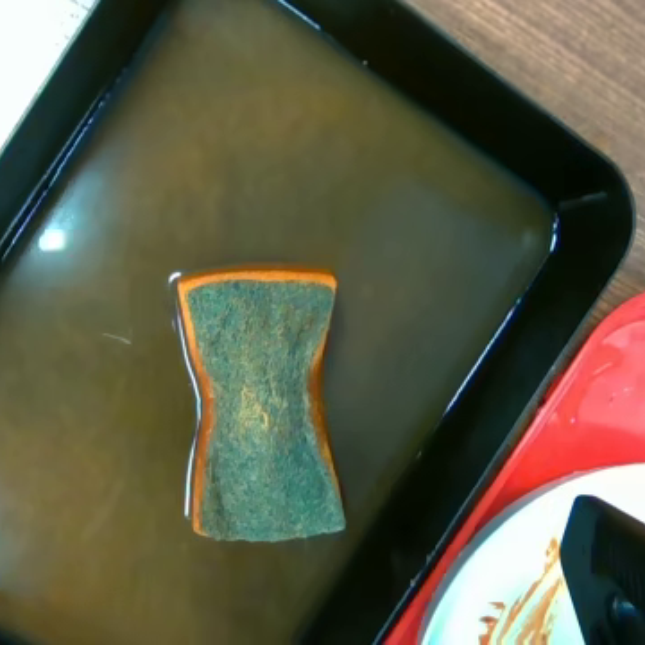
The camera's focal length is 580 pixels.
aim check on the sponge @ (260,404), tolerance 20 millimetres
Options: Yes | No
No

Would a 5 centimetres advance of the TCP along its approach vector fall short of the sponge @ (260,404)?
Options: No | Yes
Yes

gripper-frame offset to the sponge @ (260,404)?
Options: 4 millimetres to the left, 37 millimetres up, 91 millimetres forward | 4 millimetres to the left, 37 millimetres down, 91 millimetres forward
4 millimetres to the left, 37 millimetres down, 91 millimetres forward

